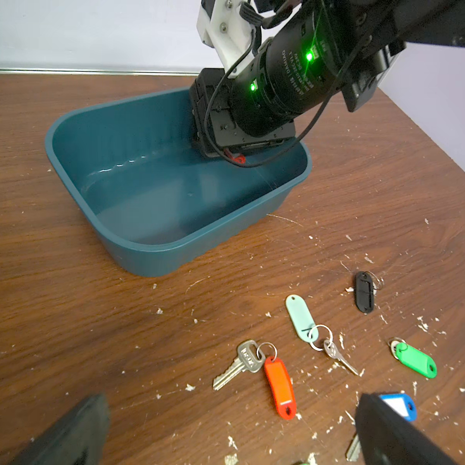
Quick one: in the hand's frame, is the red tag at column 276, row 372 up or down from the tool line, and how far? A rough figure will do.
down 10cm

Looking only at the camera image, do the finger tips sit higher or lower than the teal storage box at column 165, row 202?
lower

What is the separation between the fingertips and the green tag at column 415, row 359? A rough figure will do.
about 28cm

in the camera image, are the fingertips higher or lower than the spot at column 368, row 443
higher

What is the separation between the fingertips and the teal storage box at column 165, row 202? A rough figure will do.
about 24cm

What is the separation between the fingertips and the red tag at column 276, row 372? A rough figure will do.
about 15cm

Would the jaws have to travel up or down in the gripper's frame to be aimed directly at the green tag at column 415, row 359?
down

